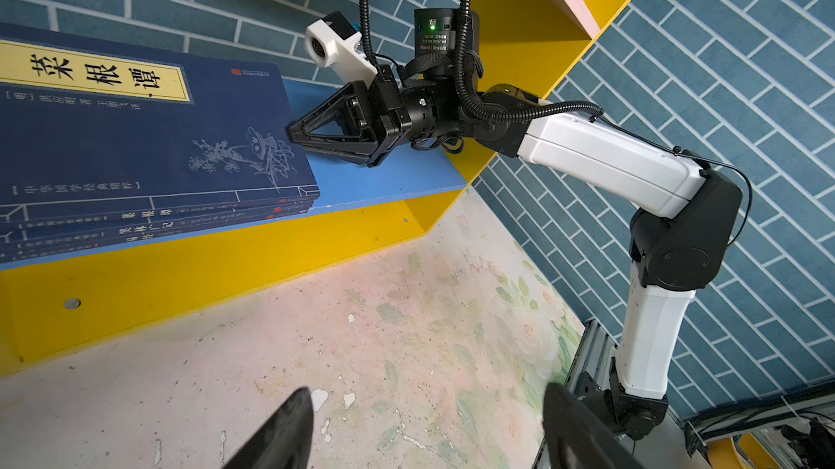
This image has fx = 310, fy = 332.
- Please estimate the fingertips' distance from the top navy book. A rough figure will do. Tell me briefly.
- roughly 264 millimeters
